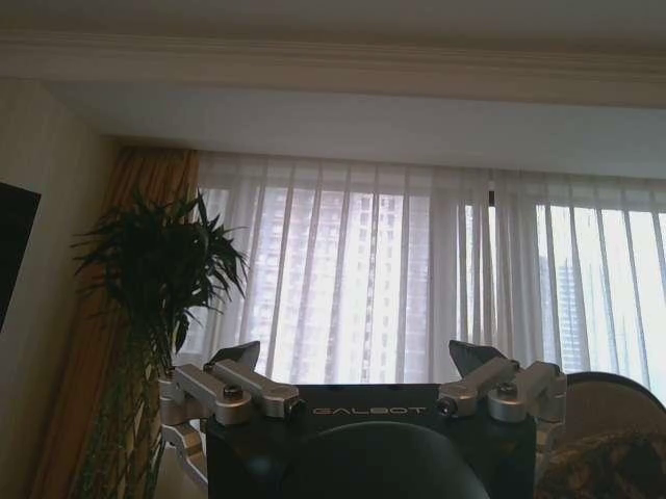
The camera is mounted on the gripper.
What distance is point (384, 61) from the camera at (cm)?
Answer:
188.1 cm
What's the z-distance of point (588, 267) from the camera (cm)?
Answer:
252.2 cm
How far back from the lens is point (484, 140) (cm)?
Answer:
220.2 cm
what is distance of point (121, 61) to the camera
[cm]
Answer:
193.3 cm
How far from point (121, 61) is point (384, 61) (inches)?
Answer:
49.0 in
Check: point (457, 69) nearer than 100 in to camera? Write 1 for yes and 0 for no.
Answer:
1
